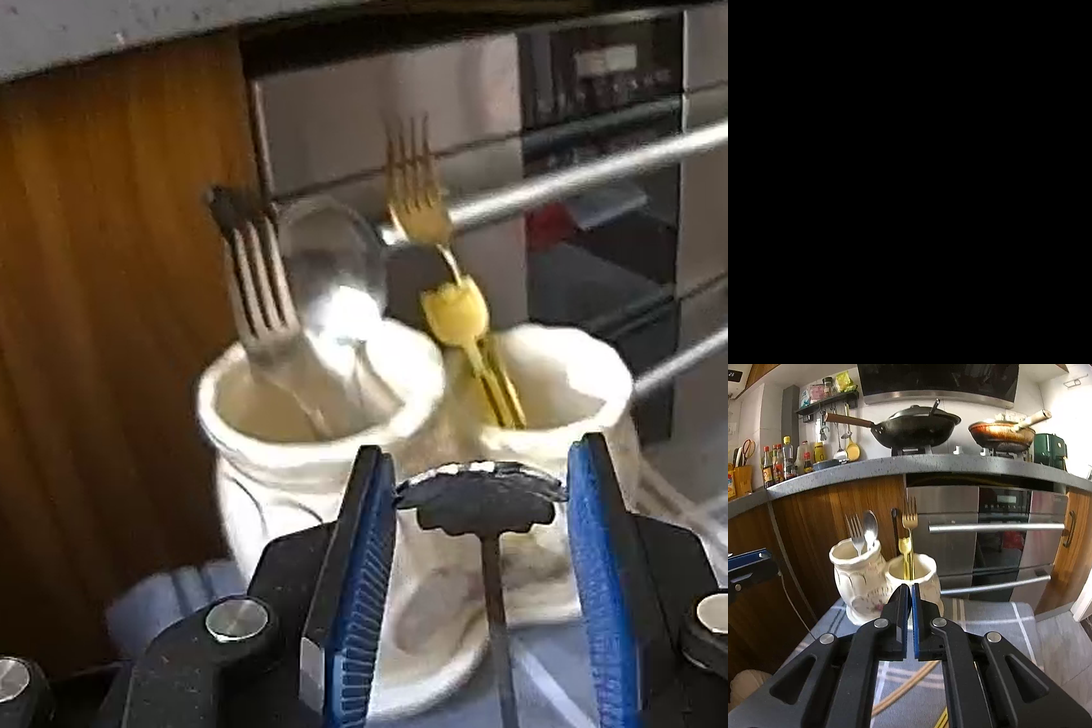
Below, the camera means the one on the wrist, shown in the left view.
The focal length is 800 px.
* **camera-to-gold fork at (418, 201) distance:** 35.3 centimetres
* **how much farther the yellow-tipped utensil at (473, 343) is than the cream double utensil holder at (435, 401):** 7.7 centimetres
* **deeper object, the silver fork at (260, 278) vs the spot at pixel (526, 159):** the spot at pixel (526, 159)
